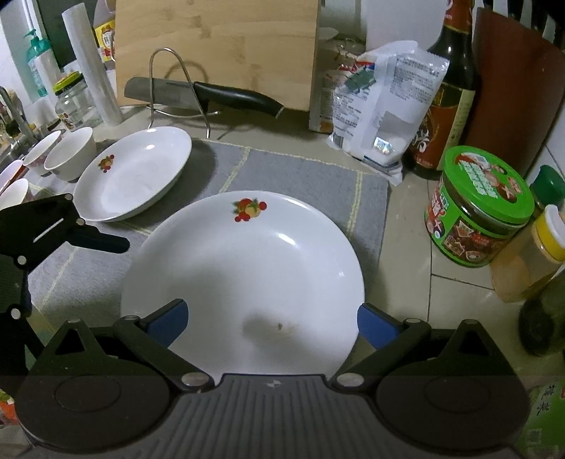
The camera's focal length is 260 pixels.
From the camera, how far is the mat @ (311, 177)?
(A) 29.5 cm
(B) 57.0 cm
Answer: (A) 29.5 cm
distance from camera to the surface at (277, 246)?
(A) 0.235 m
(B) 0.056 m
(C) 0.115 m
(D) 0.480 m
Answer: (A) 0.235 m
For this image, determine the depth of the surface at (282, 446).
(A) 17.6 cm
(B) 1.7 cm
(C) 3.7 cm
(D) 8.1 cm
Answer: (C) 3.7 cm
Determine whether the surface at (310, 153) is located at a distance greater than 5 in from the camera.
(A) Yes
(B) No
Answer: (A) Yes
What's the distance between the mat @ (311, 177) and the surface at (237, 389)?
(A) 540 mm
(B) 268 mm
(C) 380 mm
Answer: (B) 268 mm
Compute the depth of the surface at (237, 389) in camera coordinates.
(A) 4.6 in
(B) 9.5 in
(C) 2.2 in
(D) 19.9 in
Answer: (C) 2.2 in
